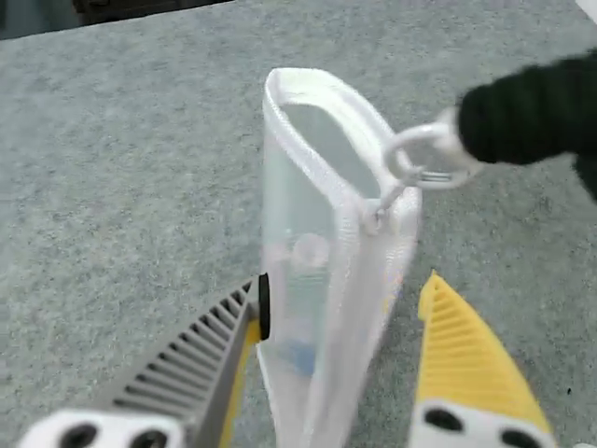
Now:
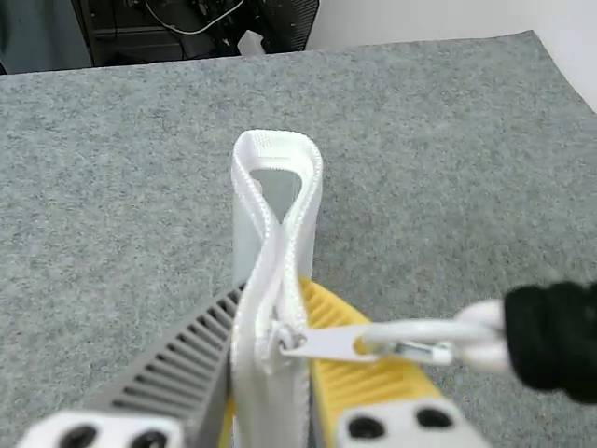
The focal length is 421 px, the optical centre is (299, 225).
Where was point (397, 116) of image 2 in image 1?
[396, 49]
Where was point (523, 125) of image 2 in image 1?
[527, 48]
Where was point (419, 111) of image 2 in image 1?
[418, 42]
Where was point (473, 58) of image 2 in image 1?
out of view
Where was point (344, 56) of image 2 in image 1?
out of view
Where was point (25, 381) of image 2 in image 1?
[63, 318]
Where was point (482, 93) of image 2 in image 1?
[484, 19]
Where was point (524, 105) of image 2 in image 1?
[528, 28]
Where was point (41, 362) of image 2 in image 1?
[75, 301]
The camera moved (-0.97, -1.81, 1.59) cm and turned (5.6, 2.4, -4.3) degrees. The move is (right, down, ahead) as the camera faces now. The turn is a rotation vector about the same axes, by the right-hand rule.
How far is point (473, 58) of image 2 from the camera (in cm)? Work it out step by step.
Match in image 1: out of view, so can't triangulate
Depth ≈ 57.7 cm
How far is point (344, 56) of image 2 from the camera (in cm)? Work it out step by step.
Match in image 1: out of view, so can't triangulate
Depth ≈ 50.6 cm
